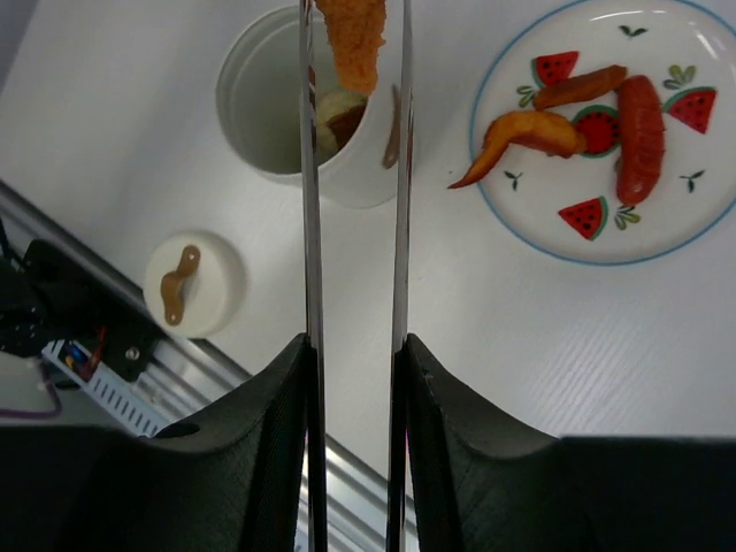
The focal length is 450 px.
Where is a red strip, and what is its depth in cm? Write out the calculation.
Position in the image: (641, 121)
Edges: (640, 76), (640, 201)
Size in the image = 201 - 76 = 125 px
Actual size ≈ 9.1 cm
Depth = focal length · actual size / size in the image = 450 · 9.1 / 125 = 32.8 cm
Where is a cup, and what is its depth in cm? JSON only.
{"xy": [259, 109], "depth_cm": 31.9}
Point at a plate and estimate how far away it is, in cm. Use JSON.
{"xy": [690, 236], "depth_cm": 33.5}
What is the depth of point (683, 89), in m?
0.34
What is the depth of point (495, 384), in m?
0.39
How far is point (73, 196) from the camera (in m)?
0.51
